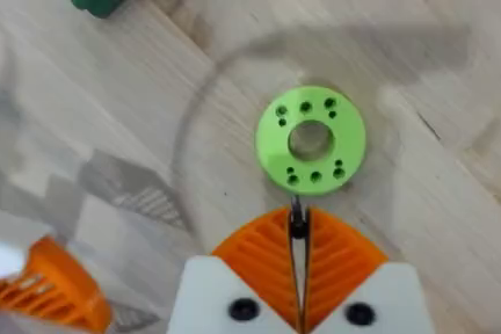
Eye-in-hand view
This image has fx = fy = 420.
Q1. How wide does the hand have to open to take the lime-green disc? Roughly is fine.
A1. The estimated width of the lime-green disc is 0.09 m.

